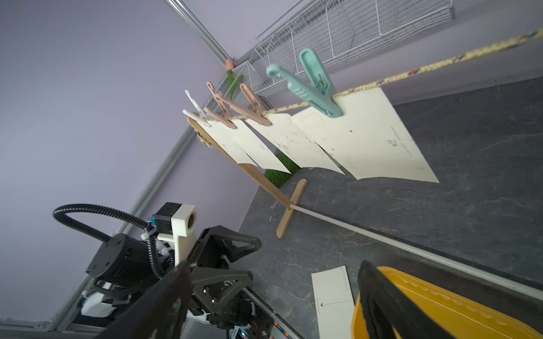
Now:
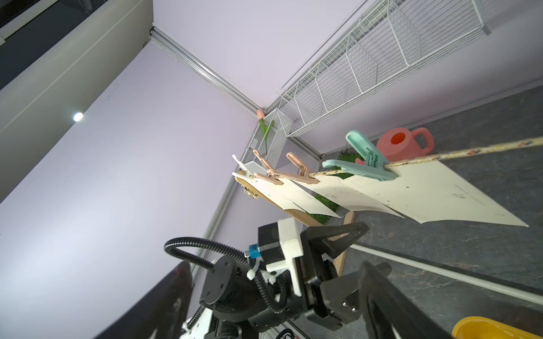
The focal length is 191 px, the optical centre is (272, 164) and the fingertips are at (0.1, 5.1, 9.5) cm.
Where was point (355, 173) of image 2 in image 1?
[302, 96]
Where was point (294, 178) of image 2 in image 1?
[246, 115]
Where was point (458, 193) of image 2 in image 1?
[392, 139]
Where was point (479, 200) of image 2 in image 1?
[407, 149]
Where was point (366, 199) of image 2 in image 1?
[314, 149]
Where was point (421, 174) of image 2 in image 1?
[364, 110]
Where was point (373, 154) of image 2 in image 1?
[324, 83]
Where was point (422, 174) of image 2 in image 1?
[365, 109]
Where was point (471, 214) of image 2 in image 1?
[396, 168]
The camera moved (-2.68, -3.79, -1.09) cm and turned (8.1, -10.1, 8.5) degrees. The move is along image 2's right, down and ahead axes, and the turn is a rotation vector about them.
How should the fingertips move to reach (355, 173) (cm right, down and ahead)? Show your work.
In image 1: (302, 96)
Lens distortion: small, but non-square pixels can throw off triangulation
Depth: about 17.6 cm
Right of the camera = (x - centre x) * depth / focal length = (355 - 272) * 17.6 / 191 = 7.6 cm
Down from the camera = (y - centre y) * depth / focal length = (173 - 164) * 17.6 / 191 = 0.8 cm
Offset = (right, down, depth) - fingertips = (7.6, 0.8, 17.6) - (0.1, 5.1, 9.5) = (7.5, -4.3, 8.1) cm
Would the fingertips close on that exact spot? no
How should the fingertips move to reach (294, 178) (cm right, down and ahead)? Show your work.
In image 1: (246, 115)
Lens distortion: small, but non-square pixels can throw off triangulation
Depth: about 28.2 cm
Right of the camera: about 3.2 cm
Down from the camera: about 1.9 cm
Offset = (right, down, depth) - fingertips = (3.2, 1.9, 28.2) - (0.1, 5.1, 9.5) = (3.1, -3.2, 18.7) cm
Would the fingertips close on that exact spot? no
